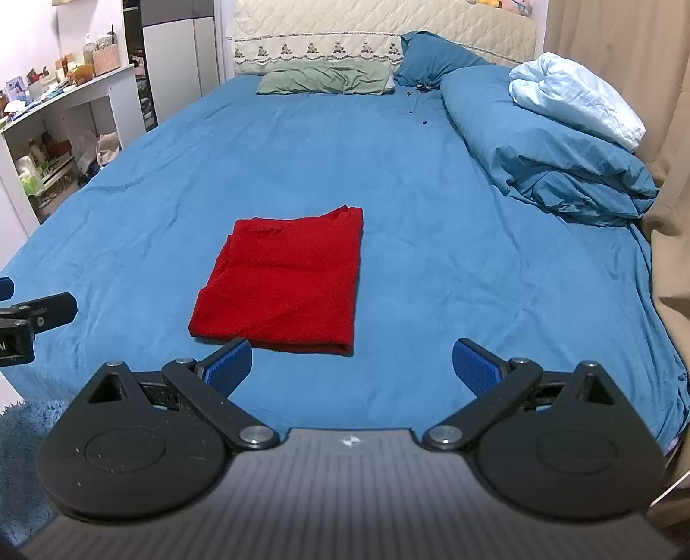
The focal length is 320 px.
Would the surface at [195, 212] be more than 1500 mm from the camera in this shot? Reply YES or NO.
NO
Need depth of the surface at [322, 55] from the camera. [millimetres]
Approximately 1527 mm
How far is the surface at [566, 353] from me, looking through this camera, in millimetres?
Approximately 375 mm
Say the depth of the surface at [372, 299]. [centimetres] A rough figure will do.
Approximately 46 cm
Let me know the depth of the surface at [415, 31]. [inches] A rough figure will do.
Approximately 53 in
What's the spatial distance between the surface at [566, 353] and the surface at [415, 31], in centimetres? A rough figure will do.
Approximately 174 cm
